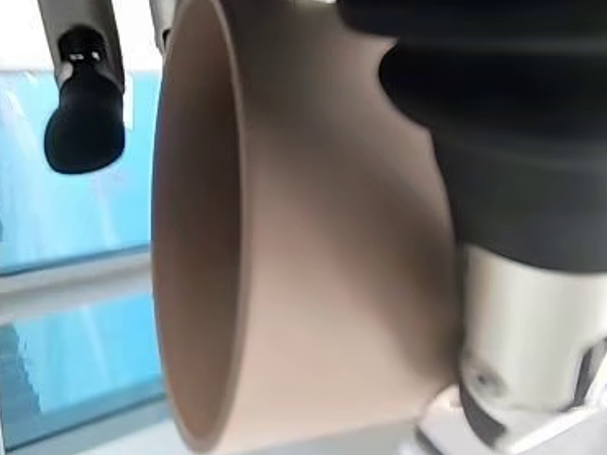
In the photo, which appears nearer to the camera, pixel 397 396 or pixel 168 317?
pixel 397 396

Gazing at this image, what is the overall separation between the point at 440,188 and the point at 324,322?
0.029m

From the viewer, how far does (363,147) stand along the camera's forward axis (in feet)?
0.276

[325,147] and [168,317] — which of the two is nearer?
[325,147]

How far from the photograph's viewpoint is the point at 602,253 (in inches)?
2.53

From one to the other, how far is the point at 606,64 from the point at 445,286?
0.046 meters

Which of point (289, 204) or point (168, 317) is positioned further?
point (168, 317)

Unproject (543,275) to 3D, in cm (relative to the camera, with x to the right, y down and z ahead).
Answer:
(3.0, 0.6, 6.9)

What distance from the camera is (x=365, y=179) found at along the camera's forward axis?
8.4 cm

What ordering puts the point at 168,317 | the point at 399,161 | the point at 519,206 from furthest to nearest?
the point at 168,317
the point at 399,161
the point at 519,206

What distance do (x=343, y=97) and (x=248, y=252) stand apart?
3.0cm

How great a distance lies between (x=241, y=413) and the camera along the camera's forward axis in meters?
0.087

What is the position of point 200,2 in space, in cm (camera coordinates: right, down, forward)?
(-2.3, -5.0, 10.9)

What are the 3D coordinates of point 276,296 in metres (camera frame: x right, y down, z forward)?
(-0.004, 0.011, 0.079)

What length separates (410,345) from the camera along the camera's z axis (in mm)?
90

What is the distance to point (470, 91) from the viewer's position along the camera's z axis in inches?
2.30

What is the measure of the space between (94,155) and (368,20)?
78 mm

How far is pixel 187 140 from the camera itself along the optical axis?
0.144 meters

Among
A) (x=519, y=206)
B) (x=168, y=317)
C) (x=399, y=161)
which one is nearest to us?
(x=519, y=206)

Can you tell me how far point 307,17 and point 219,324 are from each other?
0.088m

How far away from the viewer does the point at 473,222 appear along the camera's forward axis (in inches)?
2.81

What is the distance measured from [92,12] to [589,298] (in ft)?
0.383

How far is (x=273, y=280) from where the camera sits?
7.9 cm
